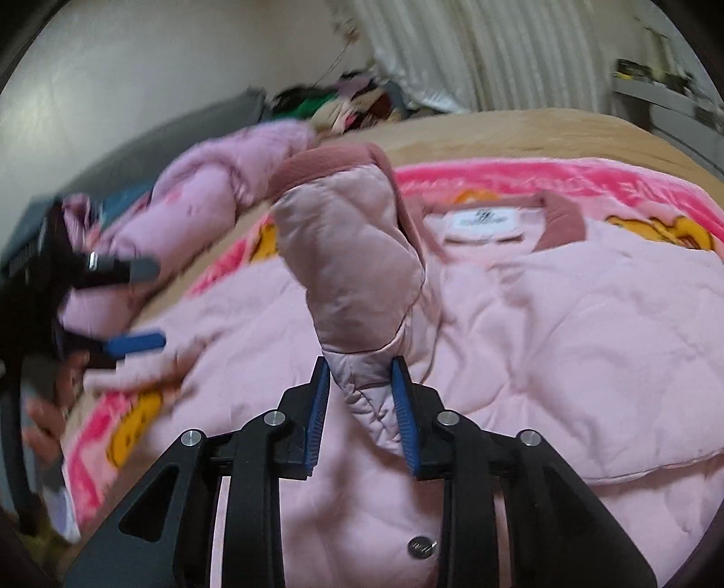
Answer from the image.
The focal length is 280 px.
Point to a white label, then give the depth in inches. Return JSON.

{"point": [487, 222], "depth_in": 11}

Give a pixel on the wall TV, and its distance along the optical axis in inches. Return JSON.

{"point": null, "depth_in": null}

